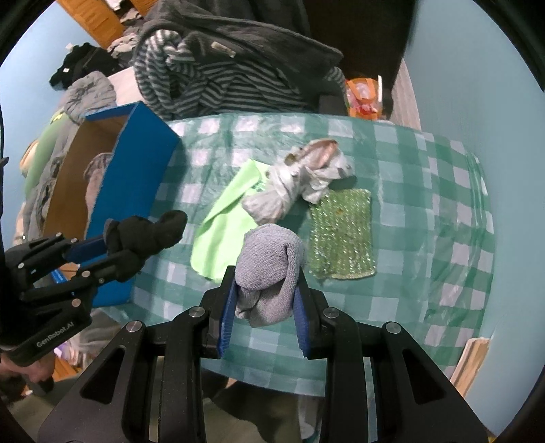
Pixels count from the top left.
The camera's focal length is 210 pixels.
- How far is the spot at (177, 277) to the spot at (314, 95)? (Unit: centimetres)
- It's about 43.8 centimetres.
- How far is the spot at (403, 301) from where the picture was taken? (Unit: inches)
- It's roughly 7.9 inches from the lens.
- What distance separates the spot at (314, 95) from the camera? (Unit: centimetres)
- The depth is 38.9 centimetres.
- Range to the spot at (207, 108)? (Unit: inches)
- Depth: 20.0 inches.
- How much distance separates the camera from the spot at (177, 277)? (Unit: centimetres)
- Depth: 27.4 centimetres.
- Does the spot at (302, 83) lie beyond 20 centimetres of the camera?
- Yes
